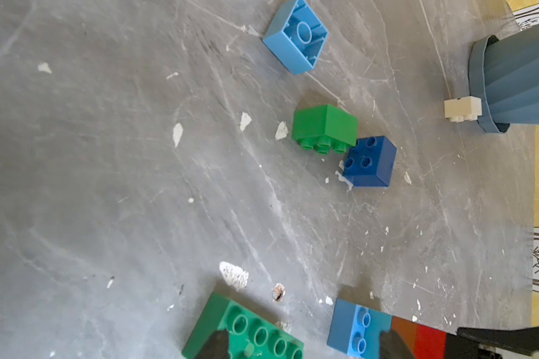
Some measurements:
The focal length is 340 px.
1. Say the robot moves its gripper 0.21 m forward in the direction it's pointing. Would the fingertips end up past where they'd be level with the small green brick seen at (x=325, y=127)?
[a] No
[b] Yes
b
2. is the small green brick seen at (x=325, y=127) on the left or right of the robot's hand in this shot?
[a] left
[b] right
b
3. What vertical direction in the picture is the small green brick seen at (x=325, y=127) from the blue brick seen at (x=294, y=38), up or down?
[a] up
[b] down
b
